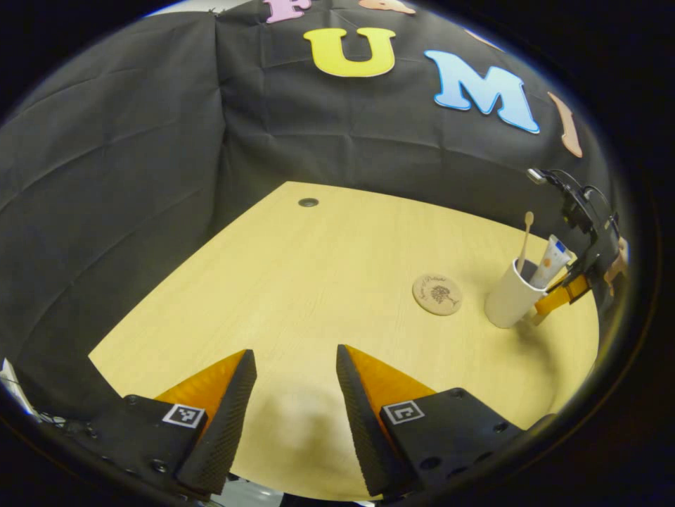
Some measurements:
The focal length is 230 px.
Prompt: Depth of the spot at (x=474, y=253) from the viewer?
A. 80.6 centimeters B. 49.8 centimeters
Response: B.

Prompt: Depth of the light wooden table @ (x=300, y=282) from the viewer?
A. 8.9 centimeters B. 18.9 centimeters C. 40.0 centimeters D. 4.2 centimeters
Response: C.

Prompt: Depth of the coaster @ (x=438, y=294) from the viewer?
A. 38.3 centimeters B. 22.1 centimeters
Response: A.

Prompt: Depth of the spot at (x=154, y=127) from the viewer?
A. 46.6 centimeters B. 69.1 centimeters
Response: A.

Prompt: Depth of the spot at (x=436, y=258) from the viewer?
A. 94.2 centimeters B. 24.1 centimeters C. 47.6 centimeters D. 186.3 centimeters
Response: C.

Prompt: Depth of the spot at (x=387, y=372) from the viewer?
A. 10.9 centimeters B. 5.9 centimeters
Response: A.

